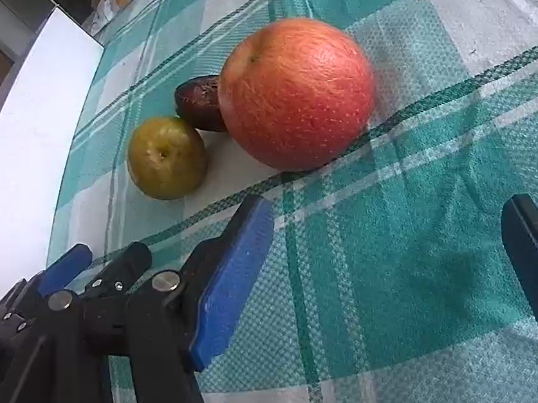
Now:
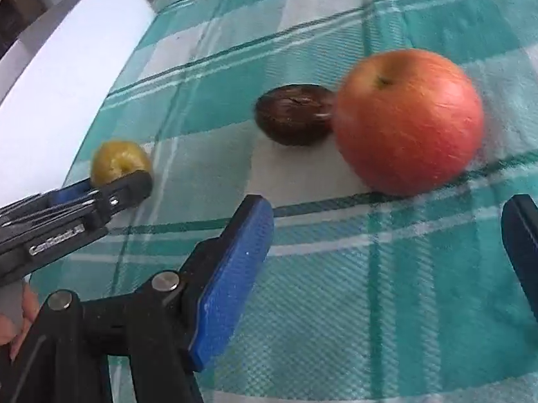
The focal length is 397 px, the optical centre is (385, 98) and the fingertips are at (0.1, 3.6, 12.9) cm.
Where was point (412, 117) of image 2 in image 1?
[275, 90]
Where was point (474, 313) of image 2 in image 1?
[389, 282]
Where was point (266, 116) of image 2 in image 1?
[186, 119]
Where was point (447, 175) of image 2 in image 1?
[341, 140]
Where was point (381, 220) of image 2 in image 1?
[295, 198]
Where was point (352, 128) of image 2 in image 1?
[231, 114]
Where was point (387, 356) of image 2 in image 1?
[314, 337]
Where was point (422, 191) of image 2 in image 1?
[327, 160]
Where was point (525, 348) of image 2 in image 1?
[447, 315]
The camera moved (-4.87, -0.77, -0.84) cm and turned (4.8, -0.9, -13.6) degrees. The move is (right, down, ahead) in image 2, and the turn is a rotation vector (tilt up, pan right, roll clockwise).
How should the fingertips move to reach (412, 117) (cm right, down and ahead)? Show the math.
Match in image 1: (275, 90)
Lens distortion: small
With the camera's turn undone = (275, 90) rotated by (-4.8, 0.9, 13.6) degrees = (283, 98)
Shift in x = 283 - 412 = -129 px
Pixels from centre = 283 - 385 = -102 px
Depth = (focal length * move right - pixels from centre * move ahead) / shift = (397 * (-4.87) - (-102) * (-0.84)) / (-129) = (-1933.39 - 85.68) / (-129) = -2019.07 / (-129) = 15.7 cm
Right of the camera = (x - centre x) * depth / focal length = (412 - 385) * 15.7 / 397 = 1.1 cm
Down from the camera = (y - centre y) * depth / focal length = (117 - 98) * 15.7 / 397 = 0.8 cm
From the fingertips = (right, down, depth) - fingertips = (1.1, 0.8, 15.7) - (0.1, 3.6, 12.9) = (1.0, -2.8, 2.8) cm
If I closed now, would that point be between the fingertips? no
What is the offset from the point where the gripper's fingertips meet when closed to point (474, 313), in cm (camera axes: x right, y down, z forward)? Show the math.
Match in image 1: (389, 282)
Lens distortion: too large to triangulate
Depth ≈ 13.6 cm
Right of the camera ≈ 3.5 cm
Down from the camera ≈ 8.5 cm
From the fingertips = (right, down, depth) - fingertips = (3.5, 8.5, 13.6) - (0.1, 3.6, 12.9) = (3.4, 4.9, 0.7) cm
If I closed now, would that point be between the fingertips? no
